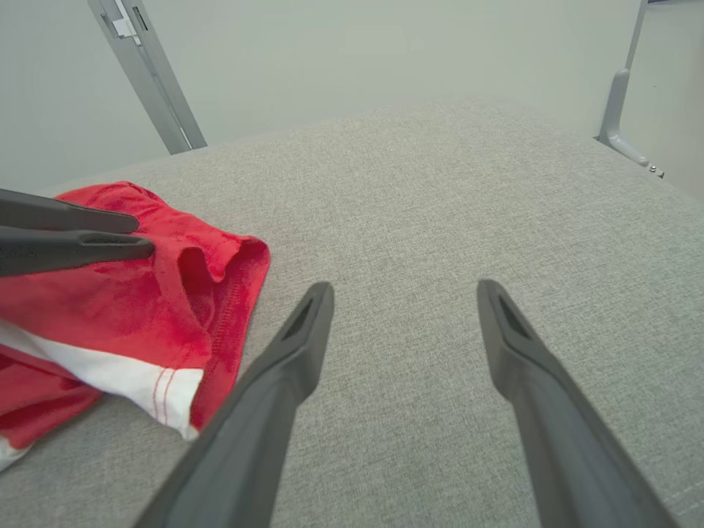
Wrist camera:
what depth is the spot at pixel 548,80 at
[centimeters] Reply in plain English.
The distance between the lens and the spot at pixel 548,80 is 78.7 cm.

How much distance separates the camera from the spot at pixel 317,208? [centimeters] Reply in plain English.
The z-distance from the camera to the spot at pixel 317,208 is 29.1 cm.

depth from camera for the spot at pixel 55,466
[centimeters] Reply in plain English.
Relative to the camera, the spot at pixel 55,466 sits at a depth of 18.1 cm.

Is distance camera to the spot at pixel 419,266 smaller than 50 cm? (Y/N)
Y

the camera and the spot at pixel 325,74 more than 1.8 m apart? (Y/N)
N

